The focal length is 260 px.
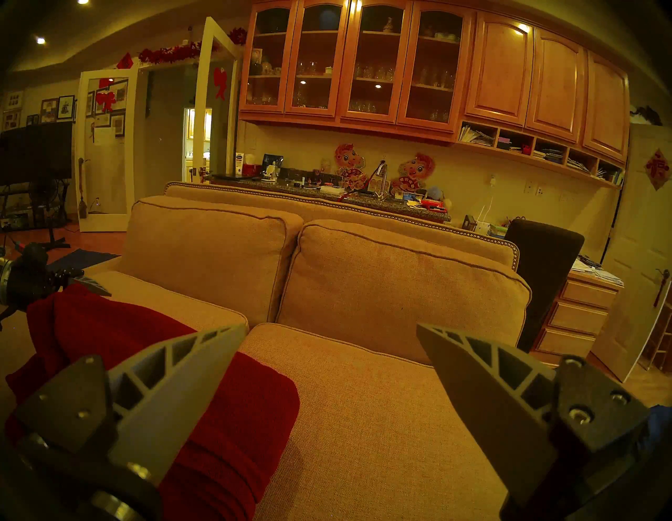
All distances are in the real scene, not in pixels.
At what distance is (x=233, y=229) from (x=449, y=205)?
1.750 metres

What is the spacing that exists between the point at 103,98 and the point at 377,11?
3.324m

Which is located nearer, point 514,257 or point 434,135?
point 514,257

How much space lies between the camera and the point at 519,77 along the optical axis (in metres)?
1.395

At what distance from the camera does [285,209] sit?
88.2 centimetres

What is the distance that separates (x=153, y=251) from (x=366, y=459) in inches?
31.69

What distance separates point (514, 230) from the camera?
120.0 centimetres

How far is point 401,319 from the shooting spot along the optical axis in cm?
60.0

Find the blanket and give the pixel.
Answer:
(232, 418)

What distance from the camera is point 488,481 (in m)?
0.289

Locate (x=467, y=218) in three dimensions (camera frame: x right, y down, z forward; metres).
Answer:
(1.073, -0.309, 1.935)

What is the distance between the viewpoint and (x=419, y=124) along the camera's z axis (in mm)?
1685

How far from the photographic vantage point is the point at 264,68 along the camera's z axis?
188.5cm

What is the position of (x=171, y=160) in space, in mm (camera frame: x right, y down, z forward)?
(-2278, -1390, 3381)

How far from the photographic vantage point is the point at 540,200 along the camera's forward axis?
1831mm

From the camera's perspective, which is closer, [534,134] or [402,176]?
[534,134]

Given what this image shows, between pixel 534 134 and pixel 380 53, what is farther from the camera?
pixel 380 53

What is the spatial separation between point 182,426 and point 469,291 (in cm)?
64.6
